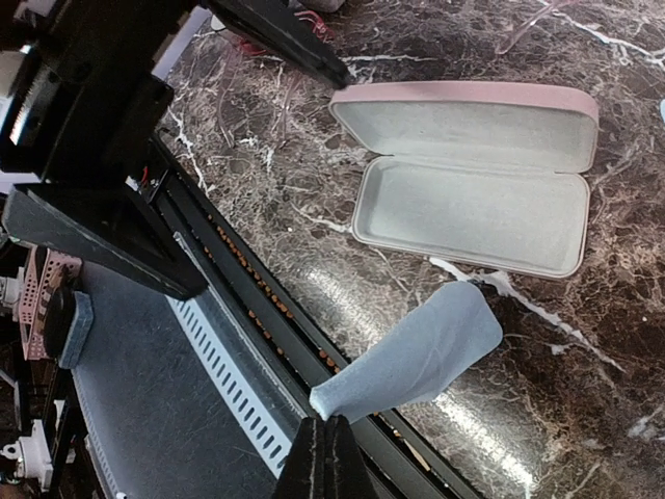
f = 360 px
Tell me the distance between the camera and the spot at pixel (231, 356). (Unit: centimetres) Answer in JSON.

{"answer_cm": 32.4}

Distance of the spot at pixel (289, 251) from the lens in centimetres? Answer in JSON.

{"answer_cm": 31.5}

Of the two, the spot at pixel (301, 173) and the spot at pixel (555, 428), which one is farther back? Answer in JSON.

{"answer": "spot at pixel (301, 173)"}

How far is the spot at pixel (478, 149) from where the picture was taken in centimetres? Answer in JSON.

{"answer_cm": 21.0}

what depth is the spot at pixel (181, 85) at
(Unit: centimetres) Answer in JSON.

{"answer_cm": 54.2}

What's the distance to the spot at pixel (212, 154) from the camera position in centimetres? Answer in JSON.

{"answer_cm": 42.4}

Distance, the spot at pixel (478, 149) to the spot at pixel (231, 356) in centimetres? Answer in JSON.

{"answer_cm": 27.7}

